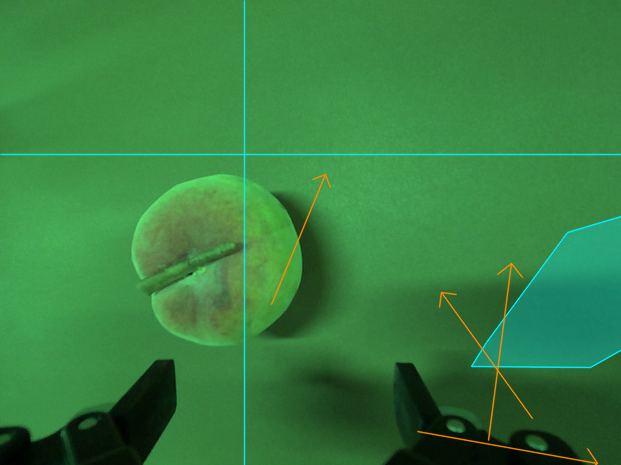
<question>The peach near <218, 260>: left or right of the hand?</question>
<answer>Left, that's it.</answer>
